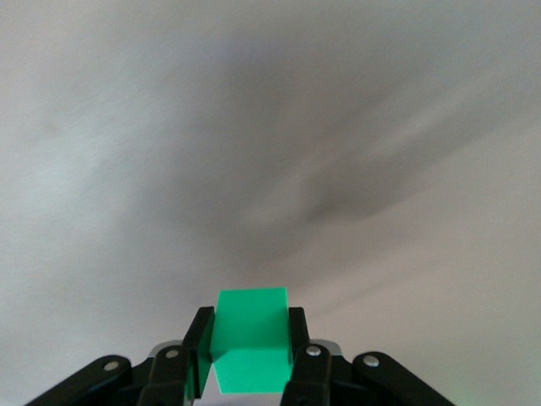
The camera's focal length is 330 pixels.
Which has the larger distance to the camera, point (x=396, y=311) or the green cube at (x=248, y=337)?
Point (x=396, y=311).

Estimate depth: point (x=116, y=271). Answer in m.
~0.270 m.

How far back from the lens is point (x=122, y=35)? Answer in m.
~0.161 m.

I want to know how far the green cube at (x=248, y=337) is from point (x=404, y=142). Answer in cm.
~13.4 cm.

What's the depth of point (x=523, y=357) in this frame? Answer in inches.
~12.1 in.

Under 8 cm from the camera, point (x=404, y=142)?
No.

